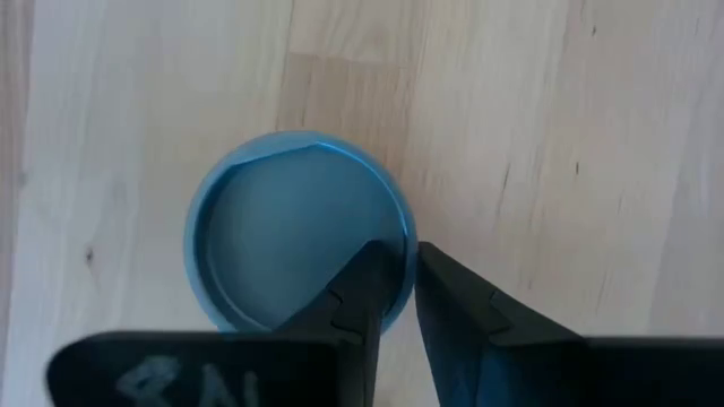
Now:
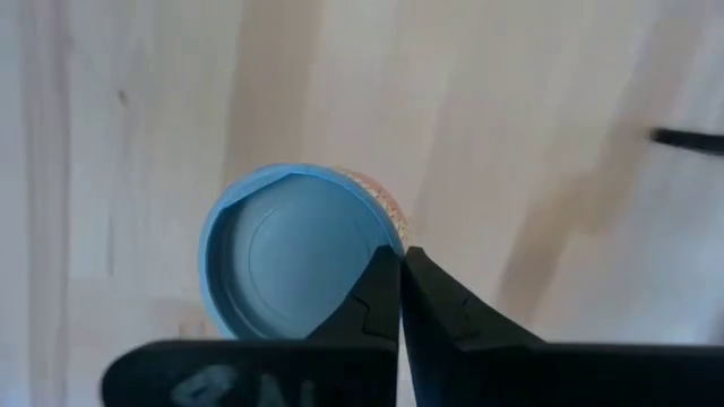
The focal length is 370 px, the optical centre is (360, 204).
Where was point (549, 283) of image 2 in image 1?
out of view
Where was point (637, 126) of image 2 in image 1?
out of view
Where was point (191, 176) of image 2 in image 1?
hidden
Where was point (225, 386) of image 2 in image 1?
on the gripper
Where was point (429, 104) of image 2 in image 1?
[636, 232]
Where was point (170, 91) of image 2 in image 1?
[144, 237]
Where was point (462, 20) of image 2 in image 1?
[697, 63]
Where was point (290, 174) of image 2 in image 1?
moved
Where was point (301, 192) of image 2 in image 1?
moved
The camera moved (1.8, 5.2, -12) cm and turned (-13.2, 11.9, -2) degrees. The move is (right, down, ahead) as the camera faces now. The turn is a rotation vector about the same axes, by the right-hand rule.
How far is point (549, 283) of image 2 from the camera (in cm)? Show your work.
Match in image 1: out of view, so can't triangulate
Depth: about 32.5 cm
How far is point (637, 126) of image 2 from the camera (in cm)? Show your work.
Match in image 1: out of view, so can't triangulate
Depth: about 29.0 cm
